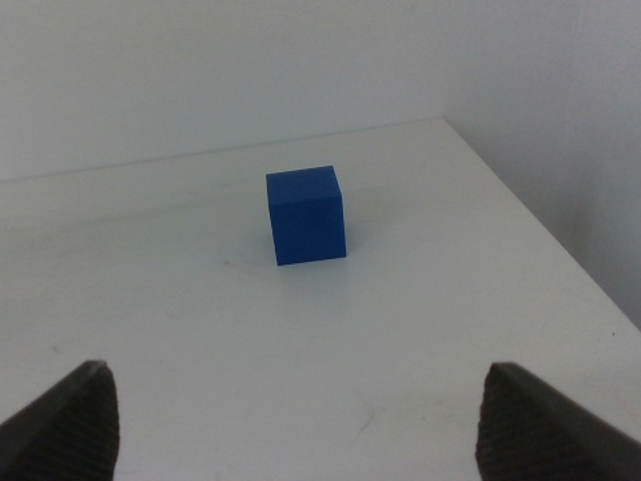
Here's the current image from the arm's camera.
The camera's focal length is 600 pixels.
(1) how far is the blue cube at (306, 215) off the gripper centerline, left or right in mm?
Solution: 18 mm to the right.
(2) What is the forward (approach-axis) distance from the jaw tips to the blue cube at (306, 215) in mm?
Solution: 294 mm.
